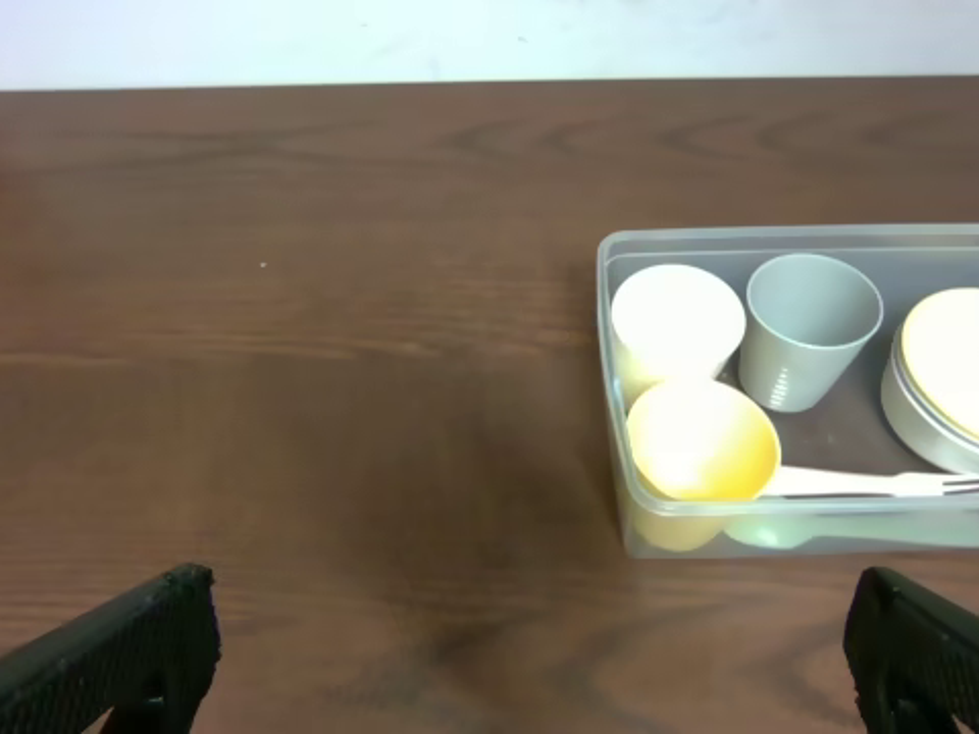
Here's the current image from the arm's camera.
Measure how far the container located at column 631, row 508 is from the gripper's fingertips. Tell me briefly.
Looks like 239 mm.
